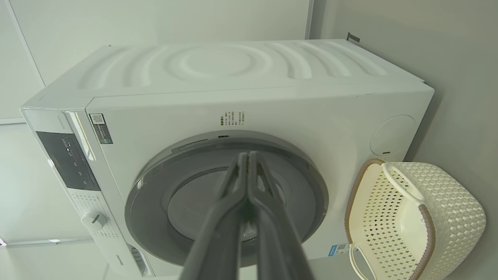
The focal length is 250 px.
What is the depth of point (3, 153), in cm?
109.4
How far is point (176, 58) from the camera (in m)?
0.597
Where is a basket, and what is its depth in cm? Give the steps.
Position in the image: (414, 218)
Opposite edges: (354, 271), (450, 176)
Span in pixels = √((450 − 354)² + (271 − 176)²) = 135 px
Physical span ≈ 30.5 cm
Depth = focal length × physical span / span in pixels = 250 × 30.5 / 135 = 56.5 cm
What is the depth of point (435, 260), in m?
0.392
